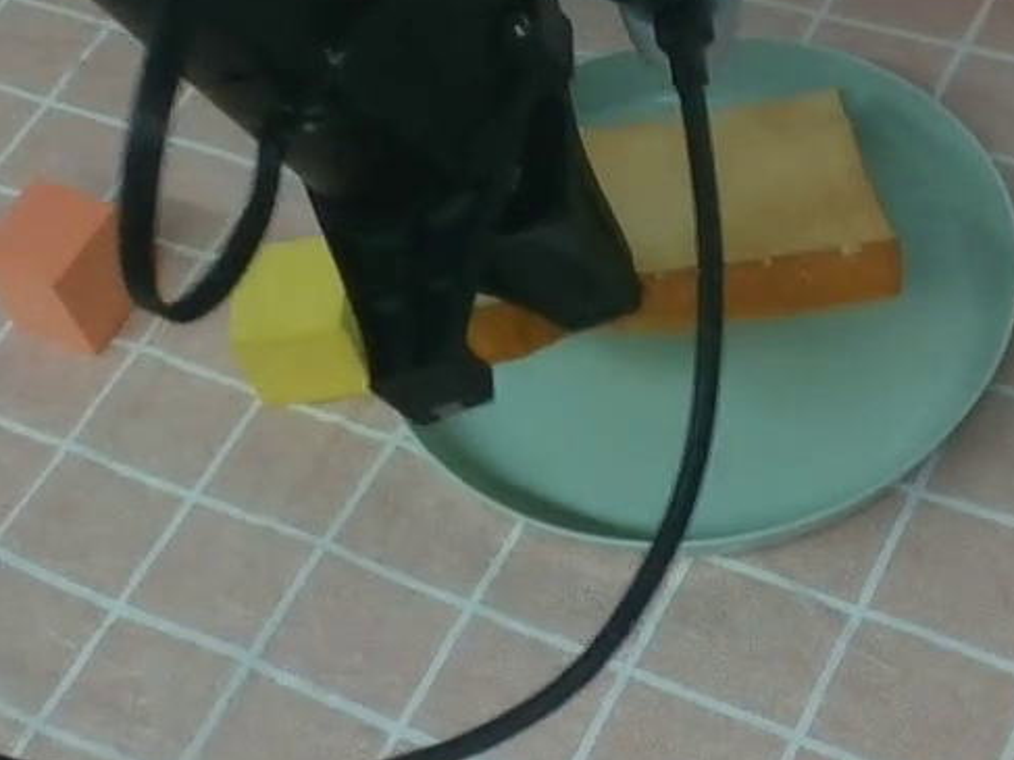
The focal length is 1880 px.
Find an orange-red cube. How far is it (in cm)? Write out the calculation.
Pixel: (55, 269)
Edge pixels: (29, 332), (96, 198)
Size in pixels = sqrt((96 - 29)^2 + (332 - 198)^2) = 150 px
True size ≈ 4.8 cm
Distance = focal length * true size / size in pixels = 1880 * 4.8 / 150 = 60.2 cm
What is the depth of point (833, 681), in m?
0.484
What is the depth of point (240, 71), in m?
0.369
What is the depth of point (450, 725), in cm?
49.8
